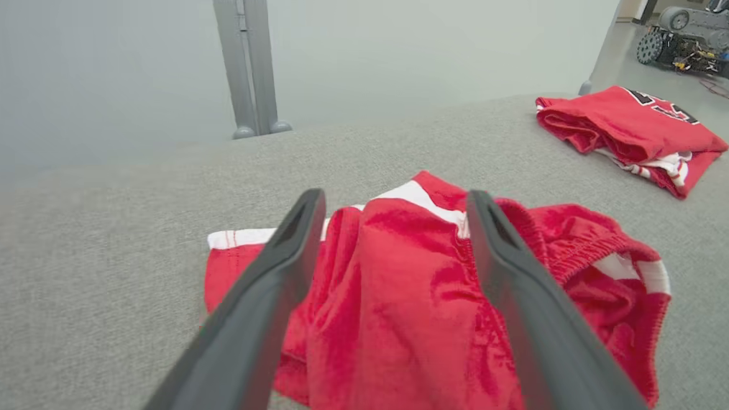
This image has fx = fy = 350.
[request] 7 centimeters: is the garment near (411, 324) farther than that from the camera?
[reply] Yes.
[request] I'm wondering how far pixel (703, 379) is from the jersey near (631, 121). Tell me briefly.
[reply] Estimated: 28.5 centimeters.
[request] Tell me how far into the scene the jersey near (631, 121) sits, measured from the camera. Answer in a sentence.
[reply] It's roughly 37.1 centimeters from the lens.
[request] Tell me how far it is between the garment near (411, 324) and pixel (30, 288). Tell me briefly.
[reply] Roughly 23.5 centimeters.
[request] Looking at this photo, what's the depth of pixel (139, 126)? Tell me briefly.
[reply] 60.0 centimeters or so.
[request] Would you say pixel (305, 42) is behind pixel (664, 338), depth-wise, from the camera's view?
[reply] Yes.
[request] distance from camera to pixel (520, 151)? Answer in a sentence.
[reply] It's about 37.4 centimeters away.
